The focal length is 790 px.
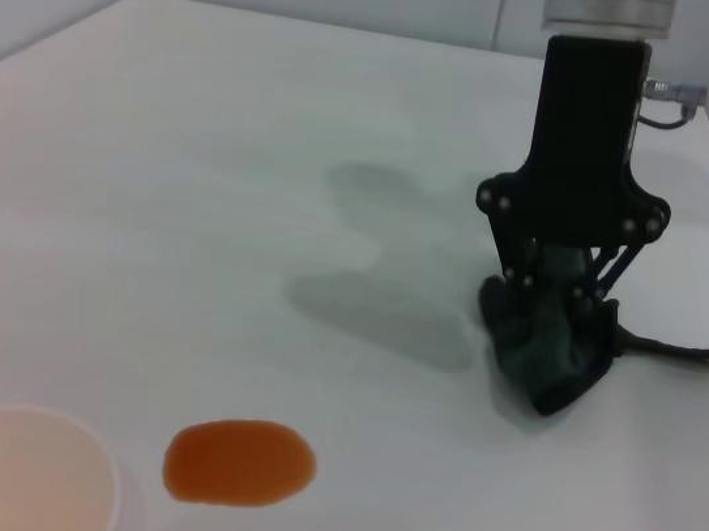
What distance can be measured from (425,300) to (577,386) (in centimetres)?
10.5

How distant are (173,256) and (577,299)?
0.737 ft

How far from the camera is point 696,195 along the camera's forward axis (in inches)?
24.05

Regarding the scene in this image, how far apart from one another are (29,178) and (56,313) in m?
0.15

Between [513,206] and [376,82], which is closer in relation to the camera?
[513,206]

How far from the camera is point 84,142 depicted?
1.850 ft

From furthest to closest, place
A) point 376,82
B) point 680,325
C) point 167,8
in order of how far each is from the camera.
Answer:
1. point 167,8
2. point 376,82
3. point 680,325

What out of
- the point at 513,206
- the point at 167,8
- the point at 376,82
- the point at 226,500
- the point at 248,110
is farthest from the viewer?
the point at 167,8

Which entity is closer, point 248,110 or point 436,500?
point 436,500

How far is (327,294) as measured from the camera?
444 mm

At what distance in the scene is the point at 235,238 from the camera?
48.2 centimetres

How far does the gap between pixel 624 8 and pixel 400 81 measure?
0.42 m

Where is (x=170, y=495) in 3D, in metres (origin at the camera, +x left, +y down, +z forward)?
(0.073, 0.091, 0.315)

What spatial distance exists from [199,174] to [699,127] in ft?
1.52

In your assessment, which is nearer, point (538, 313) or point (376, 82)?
point (538, 313)

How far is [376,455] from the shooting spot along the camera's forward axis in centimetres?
34.5

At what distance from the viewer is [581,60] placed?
34.5 centimetres

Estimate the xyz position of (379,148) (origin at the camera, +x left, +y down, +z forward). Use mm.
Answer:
(-19, -91, 615)

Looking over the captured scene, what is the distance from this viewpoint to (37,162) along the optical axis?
1.745 ft

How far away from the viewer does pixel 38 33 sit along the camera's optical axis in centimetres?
72.1

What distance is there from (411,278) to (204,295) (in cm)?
12.1

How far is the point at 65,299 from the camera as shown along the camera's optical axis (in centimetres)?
41.3

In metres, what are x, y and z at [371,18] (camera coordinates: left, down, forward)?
(-0.018, -0.266, 0.863)
